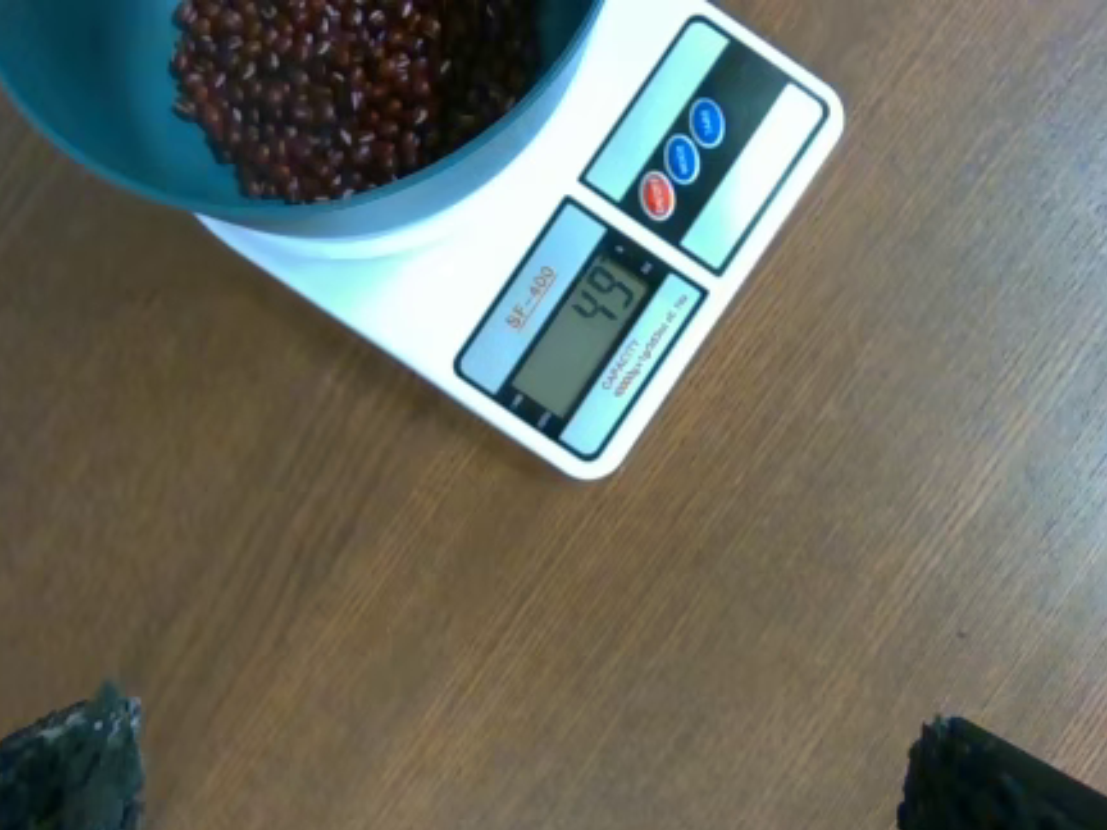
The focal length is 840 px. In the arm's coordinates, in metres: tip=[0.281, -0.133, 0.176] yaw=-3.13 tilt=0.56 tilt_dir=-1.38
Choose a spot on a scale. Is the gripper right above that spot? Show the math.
Scale: at (600, 295)
Spot straight below the gripper: (595, 613)
Offset right in the image ~ 0.002 m
Offset up in the image ~ 0.104 m
Image right, in the arm's axes = (cos(yaw), sin(yaw)) = (cos(-3.13), sin(-3.13)) = (-1.000, -0.012)
Image up, in the arm's axes = (-sin(yaw), cos(yaw)) = (0.012, -1.000)
Move = offset right * image right + offset up * image up = 0.002 * (-1.000, -0.012) + 0.104 * (0.012, -1.000) = (-0.001, -0.104) m
Target = tip + move = (0.281, -0.133) + (-0.001, -0.104) = (0.280, -0.237) m
Length of the move = sqrt((-0.001)**2 + (-0.104)**2) = 0.104 m
Lined up (within 0.02 m)? 0.104 >= 0.02, so no
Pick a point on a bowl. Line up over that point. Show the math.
Bowl: at (129, 139)
Spot straight below the gripper: (595, 613)
Offset right in the image ~ -0.128 m
Offset up in the image ~ 0.136 m
Image right, in the arm's axes = (cos(yaw), sin(yaw)) = (cos(-3.13), sin(-3.13)) = (-1.000, -0.012)
Image up, in the arm's axes = (-sin(yaw), cos(yaw)) = (0.012, -1.000)
Move = offset right * image right + offset up * image up = -0.128 * (-1.000, -0.012) + 0.136 * (0.012, -1.000) = (0.130, -0.134) m
Target = tip + move = (0.281, -0.133) + (0.130, -0.134) = (0.411, -0.267) m
Length of the move = sqrt(0.130**2 + (-0.134)**2) = 0.187 m
Lined up already (within 0.02 m)? 0.187 >= 0.02, so no
